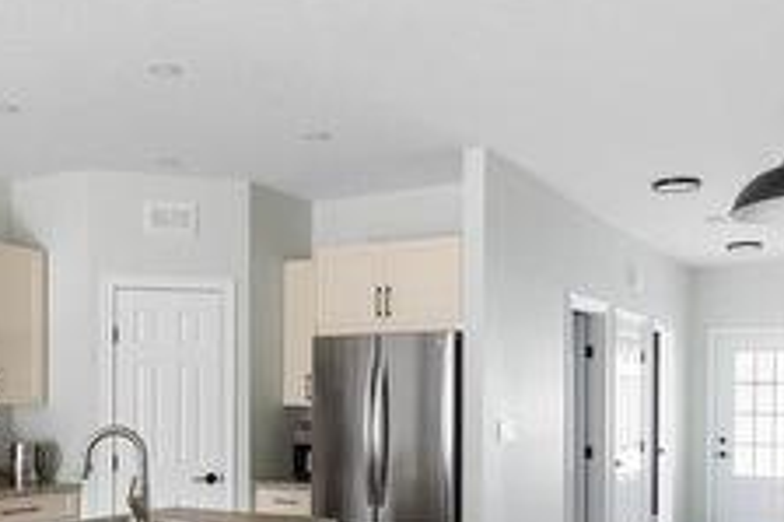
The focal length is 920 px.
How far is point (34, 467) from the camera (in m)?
5.258
